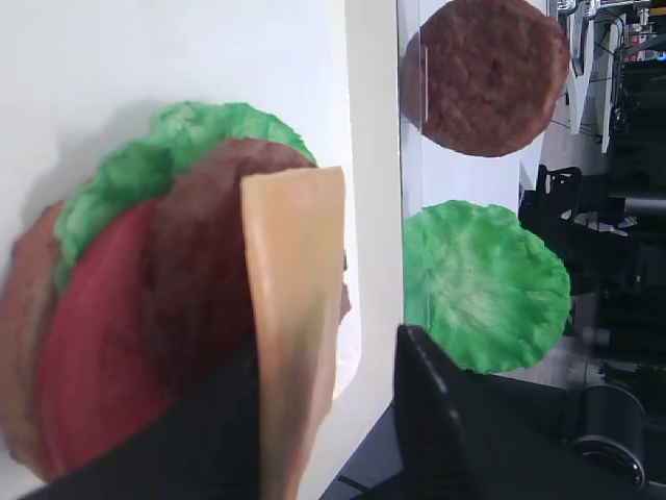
the cheese located at (296, 302) offset left or right of the fingertips ... Left by 0.4 inches
Image up/down needed from the gripper's centerline for the cheese located at (296, 302) ... Up
